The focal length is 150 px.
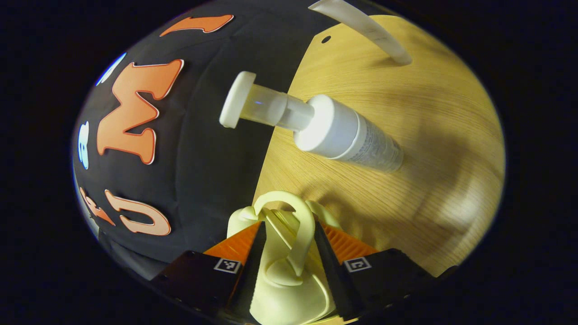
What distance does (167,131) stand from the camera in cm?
34.9

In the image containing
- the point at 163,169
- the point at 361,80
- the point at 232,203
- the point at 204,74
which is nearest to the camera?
the point at 361,80

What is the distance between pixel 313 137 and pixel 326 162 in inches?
7.48

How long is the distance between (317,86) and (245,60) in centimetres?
23.7

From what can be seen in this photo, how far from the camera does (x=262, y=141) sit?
0.53 metres

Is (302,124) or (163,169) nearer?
(302,124)

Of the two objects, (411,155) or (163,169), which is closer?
(411,155)

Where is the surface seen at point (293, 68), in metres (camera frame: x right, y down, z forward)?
(0.018, -0.385, 0.400)

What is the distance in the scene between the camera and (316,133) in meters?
0.09

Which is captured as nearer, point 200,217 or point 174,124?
point 174,124

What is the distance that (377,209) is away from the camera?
167mm

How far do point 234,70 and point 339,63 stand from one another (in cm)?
29.2

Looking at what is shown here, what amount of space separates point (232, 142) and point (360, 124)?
476 mm

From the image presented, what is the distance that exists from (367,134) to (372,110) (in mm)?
139

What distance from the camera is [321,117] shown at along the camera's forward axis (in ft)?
0.28

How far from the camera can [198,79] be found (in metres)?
0.29

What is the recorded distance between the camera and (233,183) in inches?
21.74

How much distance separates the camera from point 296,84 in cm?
41.6

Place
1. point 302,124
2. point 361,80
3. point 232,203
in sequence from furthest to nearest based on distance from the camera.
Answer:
point 232,203 > point 361,80 > point 302,124

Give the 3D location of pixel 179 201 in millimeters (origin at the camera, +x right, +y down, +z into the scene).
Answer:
(-451, 173, 454)

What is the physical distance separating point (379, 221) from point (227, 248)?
0.626 ft

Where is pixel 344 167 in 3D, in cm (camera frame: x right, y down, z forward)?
(9.5, 0.5, 23.0)

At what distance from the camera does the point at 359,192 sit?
0.20 meters
